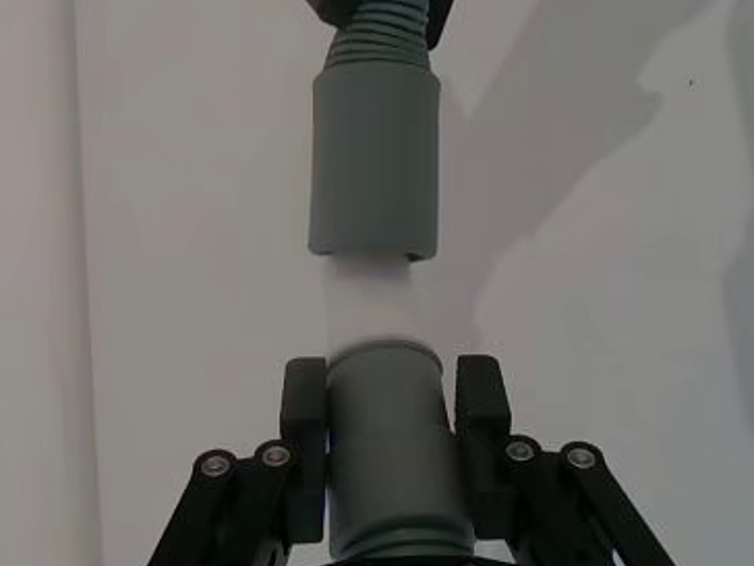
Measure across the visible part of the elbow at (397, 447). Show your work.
True size ≈ 2.4 cm
Edge pixels: (329, 451), (451, 445)
Size in the image = √((451 − 329)² + (451 − 445)²) = 122 px
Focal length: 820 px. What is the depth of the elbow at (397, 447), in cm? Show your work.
Depth = focal length × true size ÷ size in the image = 820 × 2.4 ÷ 122 = 16.1 cm
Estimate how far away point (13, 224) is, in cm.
40.8
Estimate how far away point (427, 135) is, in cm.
17.2
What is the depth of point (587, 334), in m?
0.242
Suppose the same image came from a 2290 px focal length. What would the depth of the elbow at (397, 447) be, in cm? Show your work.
Depth = focal length × true size ÷ size in the image = 2290 × 2.4 ÷ 122 = 45.0 cm
